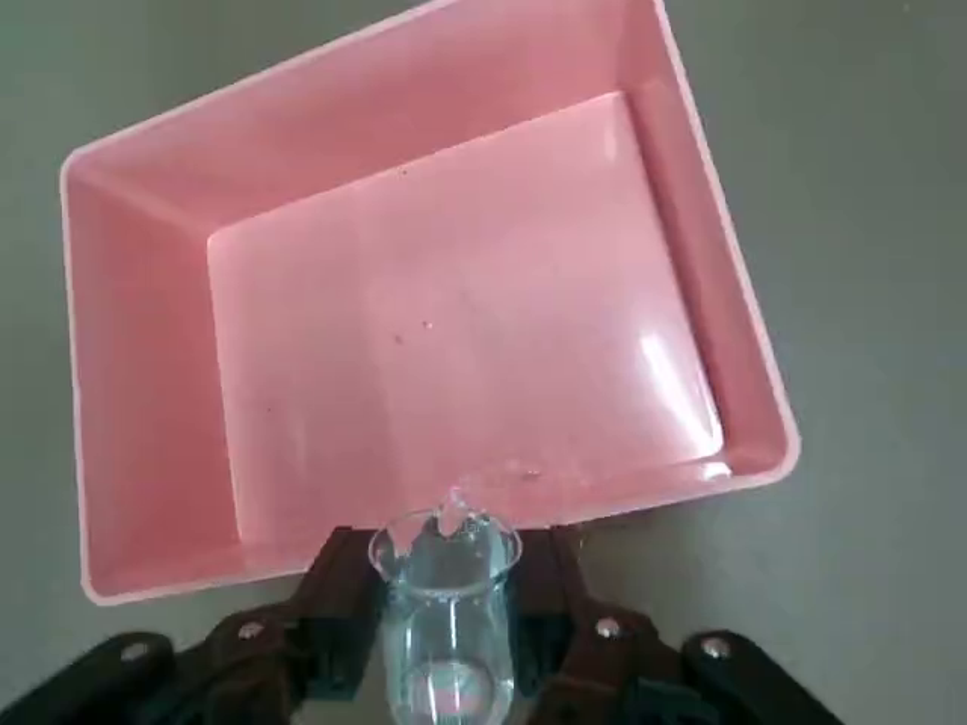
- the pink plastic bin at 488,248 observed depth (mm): 355
